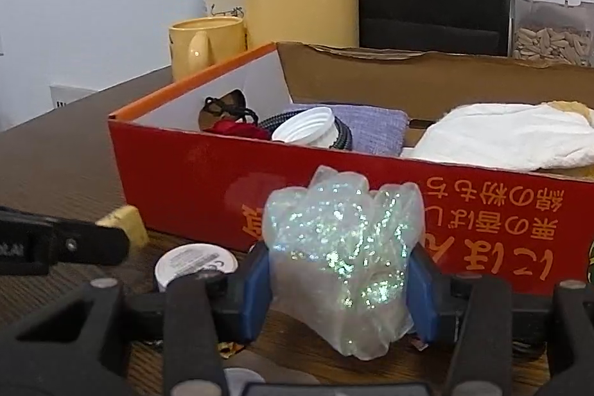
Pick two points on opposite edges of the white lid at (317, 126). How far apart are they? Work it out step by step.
True span ≈ 3.7 cm
Opposite edges: (281, 123), (337, 128)
Span in the image = √((337 - 281)² + (128 - 123)²) = 56 px
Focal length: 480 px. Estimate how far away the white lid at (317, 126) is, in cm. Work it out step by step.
Depth = focal length × true span / span in the image = 480 × 3.7 / 56 = 31.7 cm
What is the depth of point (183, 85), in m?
0.314
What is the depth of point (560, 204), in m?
0.182
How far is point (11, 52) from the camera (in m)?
1.300
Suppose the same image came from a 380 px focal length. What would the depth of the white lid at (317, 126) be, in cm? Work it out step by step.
Depth = focal length × true span / span in the image = 380 × 3.7 / 56 = 25.1 cm
